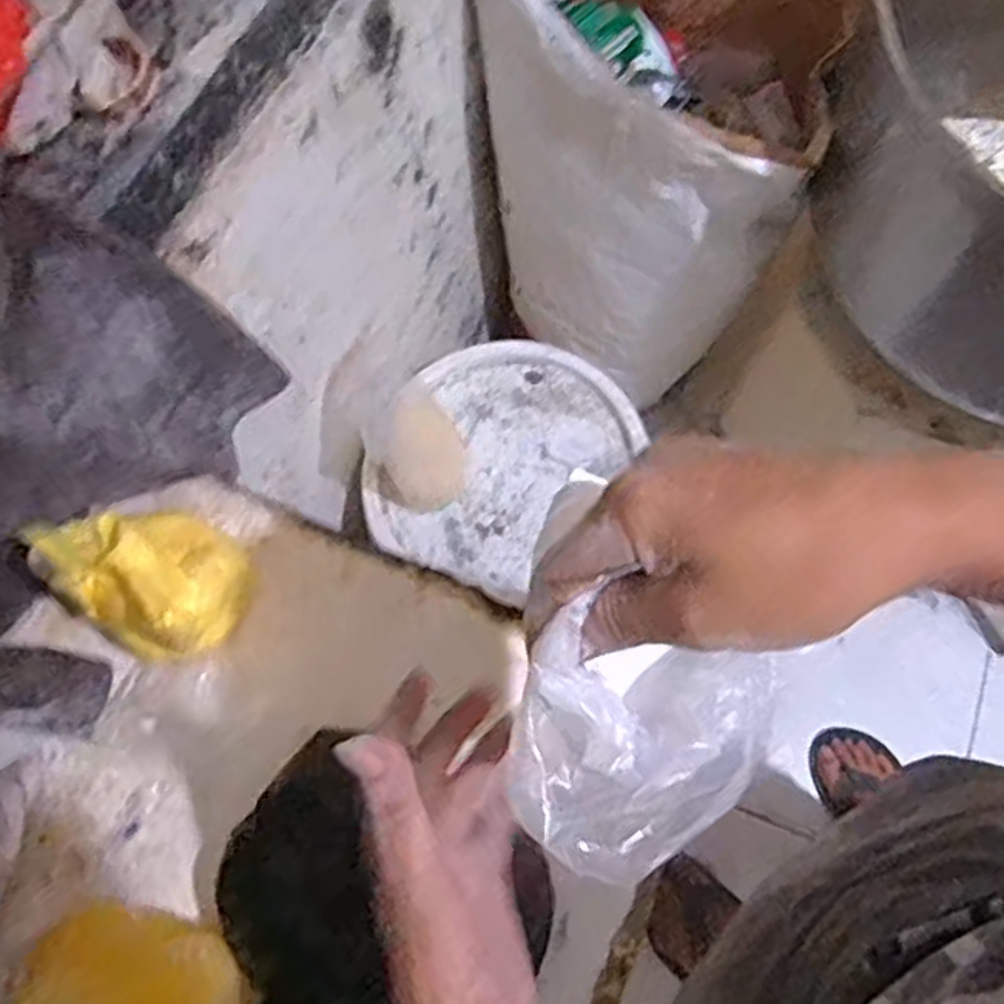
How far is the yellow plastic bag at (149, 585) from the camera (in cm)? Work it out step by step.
Endpoints: (26, 561), (253, 566)
True size ≈ 12.8 cm
Size in the image = √((253 − 26)² + (566 − 561)²) = 227 px
Focal length ≈ 870 px
Depth = focal length × true size ÷ size in the image = 870 × 12.8 ÷ 227 = 49.1 cm
